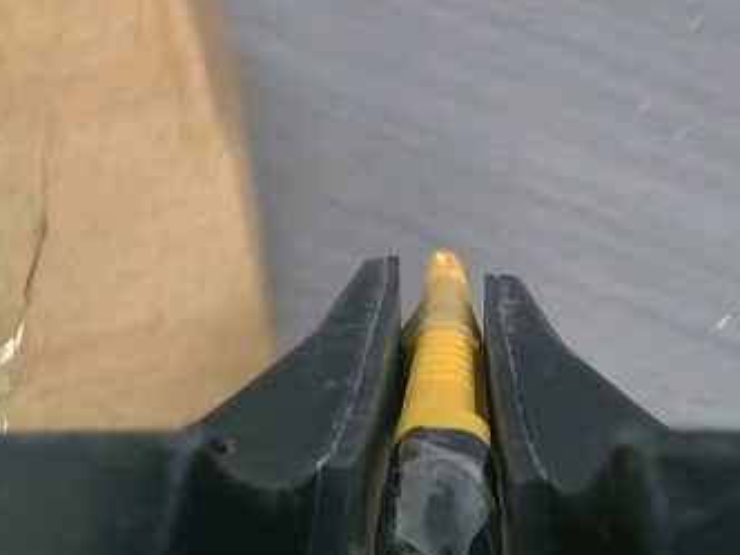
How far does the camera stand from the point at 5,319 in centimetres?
17.9

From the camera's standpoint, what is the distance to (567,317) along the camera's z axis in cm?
37.0

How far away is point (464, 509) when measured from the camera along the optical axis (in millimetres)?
86

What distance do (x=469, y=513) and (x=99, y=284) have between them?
11.8cm

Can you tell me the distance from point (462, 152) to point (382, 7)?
8.0 cm

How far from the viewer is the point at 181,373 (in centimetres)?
17.9

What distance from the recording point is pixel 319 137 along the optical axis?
381mm

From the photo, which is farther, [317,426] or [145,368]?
[145,368]

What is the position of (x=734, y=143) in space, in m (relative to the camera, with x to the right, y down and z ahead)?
(0.174, -0.064, 0.399)

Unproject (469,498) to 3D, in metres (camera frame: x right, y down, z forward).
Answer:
(0.010, 0.021, 0.087)

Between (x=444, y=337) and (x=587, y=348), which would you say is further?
(x=587, y=348)

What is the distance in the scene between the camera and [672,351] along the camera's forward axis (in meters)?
0.370

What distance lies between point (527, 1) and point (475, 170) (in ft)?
0.310

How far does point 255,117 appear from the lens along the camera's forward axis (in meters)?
0.381

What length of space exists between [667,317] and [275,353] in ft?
0.794

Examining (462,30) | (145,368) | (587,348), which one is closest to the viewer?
(145,368)

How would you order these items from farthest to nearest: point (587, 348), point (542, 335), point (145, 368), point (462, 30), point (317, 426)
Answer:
point (462, 30) → point (587, 348) → point (145, 368) → point (542, 335) → point (317, 426)

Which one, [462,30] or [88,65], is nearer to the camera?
[88,65]

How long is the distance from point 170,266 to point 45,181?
0.032m

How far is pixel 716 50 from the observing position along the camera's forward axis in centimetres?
41.2

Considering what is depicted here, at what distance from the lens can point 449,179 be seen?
0.382 m

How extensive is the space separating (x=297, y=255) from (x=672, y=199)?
0.171 m

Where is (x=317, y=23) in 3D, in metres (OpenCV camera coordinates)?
(-0.024, -0.116, 0.395)
